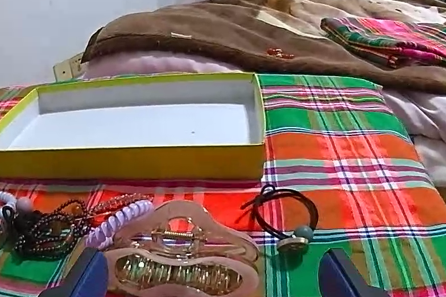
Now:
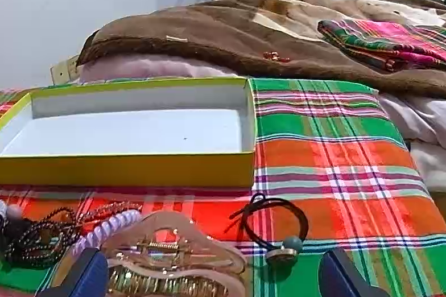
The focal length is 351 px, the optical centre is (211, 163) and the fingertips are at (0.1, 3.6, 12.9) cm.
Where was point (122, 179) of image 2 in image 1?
[131, 171]
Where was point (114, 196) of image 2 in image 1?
[124, 188]
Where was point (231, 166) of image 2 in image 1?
[240, 158]
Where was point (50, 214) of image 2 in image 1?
[60, 206]
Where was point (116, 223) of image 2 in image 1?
[129, 213]
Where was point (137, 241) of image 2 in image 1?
[152, 230]
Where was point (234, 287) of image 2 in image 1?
[247, 275]
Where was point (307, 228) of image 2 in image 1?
[317, 218]
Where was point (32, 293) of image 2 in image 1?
[42, 286]
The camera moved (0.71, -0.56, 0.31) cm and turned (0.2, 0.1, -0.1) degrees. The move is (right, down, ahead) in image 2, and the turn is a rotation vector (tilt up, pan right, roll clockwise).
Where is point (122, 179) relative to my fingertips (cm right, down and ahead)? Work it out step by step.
In image 1: (131, 171)
Lens distortion: small
Corrected for the turn = (131, 171) rotated by (-0.2, -0.1, 0.1) degrees = (130, 172)
Shift in x = 130 - 122 = 8 px, too small to triangulate
Estimated depth ≈ 28.1 cm
Right of the camera ≈ -7.3 cm
Down from the camera ≈ 1.3 cm
Offset = (right, down, depth) - fingertips = (-7.3, 1.3, 28.1) - (0.1, 3.6, 12.9) = (-7.4, -2.3, 15.2) cm
Between the fingers? no
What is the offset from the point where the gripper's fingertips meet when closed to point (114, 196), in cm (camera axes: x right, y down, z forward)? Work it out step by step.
In image 1: (124, 188)
Lens distortion: small
Corrected for the turn = (124, 188) rotated by (-0.2, -0.1, 0.1) degrees = (123, 189)
Shift in x = 123 - 114 = 9 px, too small to triangulate
Estimated depth ≈ 27.8 cm
Right of the camera ≈ -7.9 cm
Down from the camera ≈ 2.7 cm
Offset = (right, down, depth) - fingertips = (-7.9, 2.7, 27.8) - (0.1, 3.6, 12.9) = (-8.0, -0.9, 14.9) cm
Between the fingers? no
